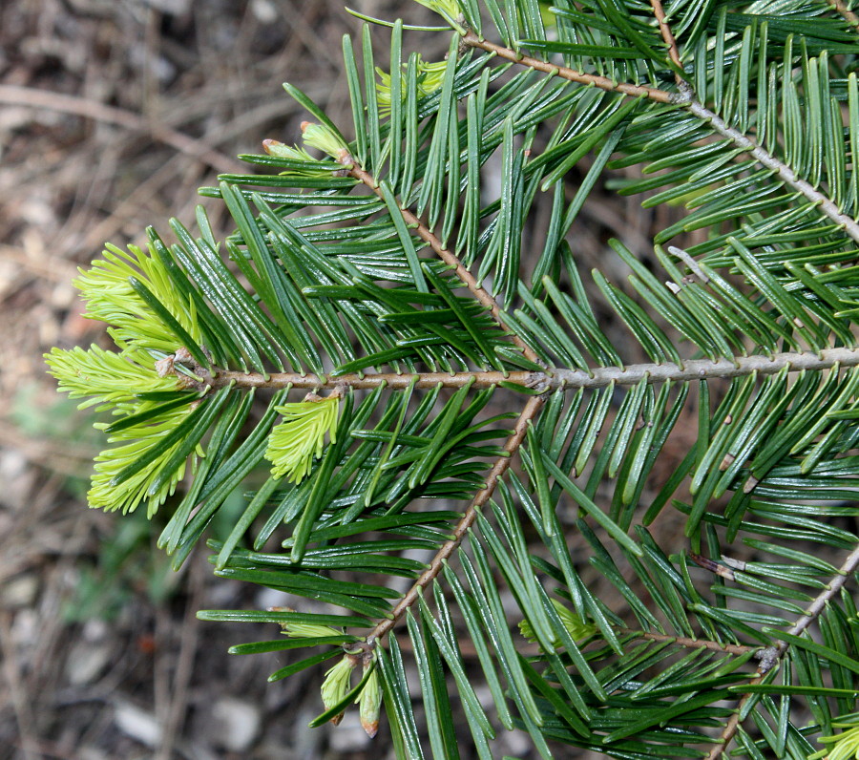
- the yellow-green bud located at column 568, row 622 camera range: 27.7 centimeters
